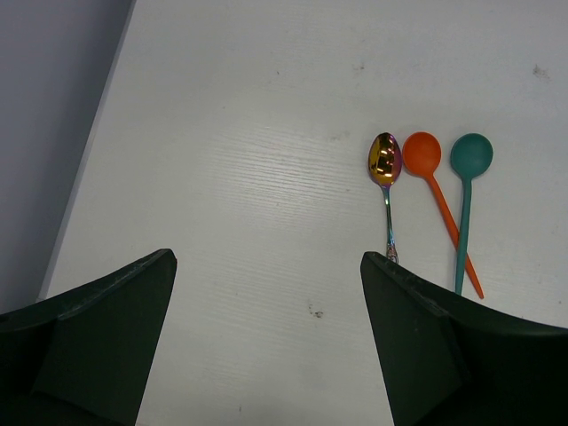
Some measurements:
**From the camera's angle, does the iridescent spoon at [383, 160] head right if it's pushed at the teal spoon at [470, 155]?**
yes

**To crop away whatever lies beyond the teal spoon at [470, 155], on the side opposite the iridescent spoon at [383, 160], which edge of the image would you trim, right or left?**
right

